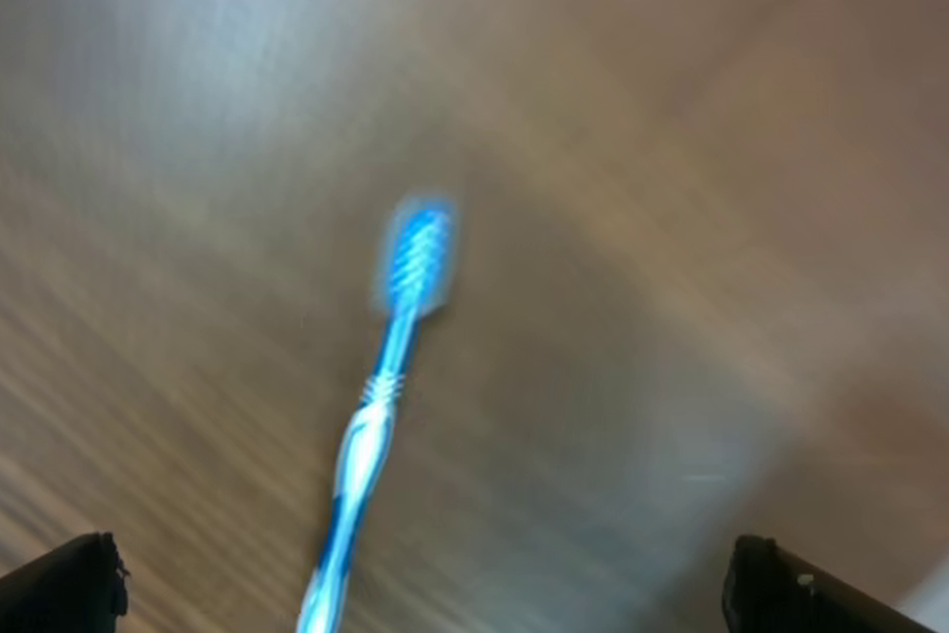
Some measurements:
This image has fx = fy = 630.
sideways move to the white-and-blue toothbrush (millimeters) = left by 4
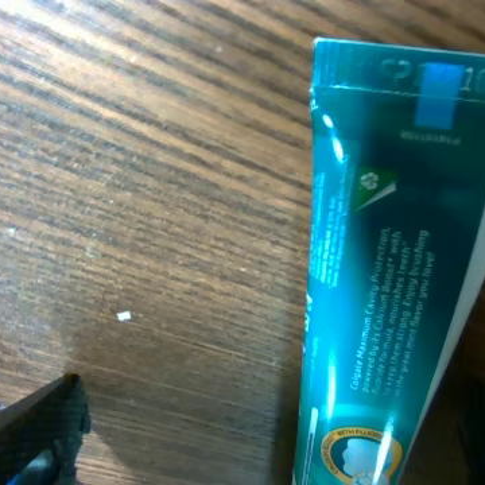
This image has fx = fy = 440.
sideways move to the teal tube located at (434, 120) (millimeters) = right by 22
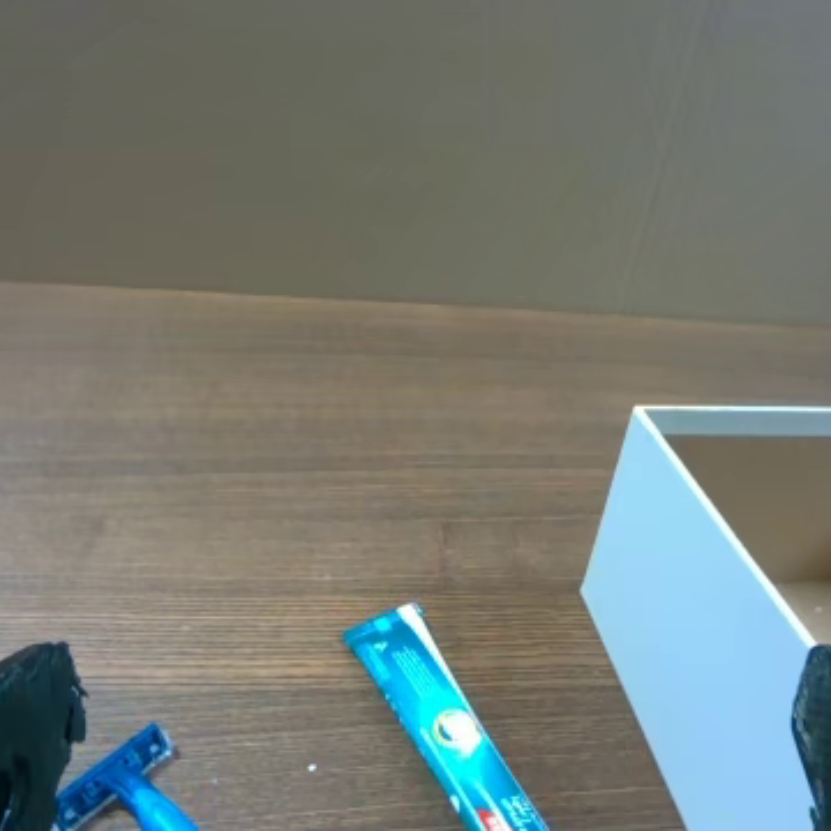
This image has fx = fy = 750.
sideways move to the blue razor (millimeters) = left by 104
